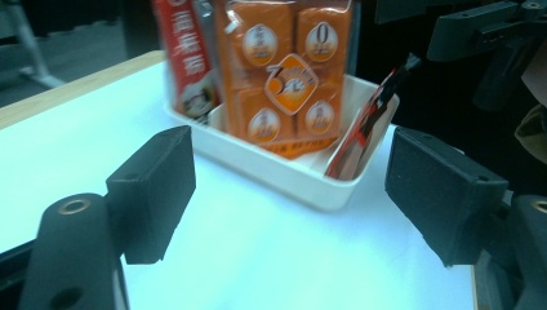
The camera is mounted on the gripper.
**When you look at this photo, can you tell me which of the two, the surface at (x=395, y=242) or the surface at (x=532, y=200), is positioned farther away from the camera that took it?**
surface at (x=395, y=242)

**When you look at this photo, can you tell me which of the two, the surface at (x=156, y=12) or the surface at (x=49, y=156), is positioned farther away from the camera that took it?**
surface at (x=49, y=156)

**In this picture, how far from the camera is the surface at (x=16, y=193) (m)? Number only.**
0.260

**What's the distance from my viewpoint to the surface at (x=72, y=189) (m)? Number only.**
0.272

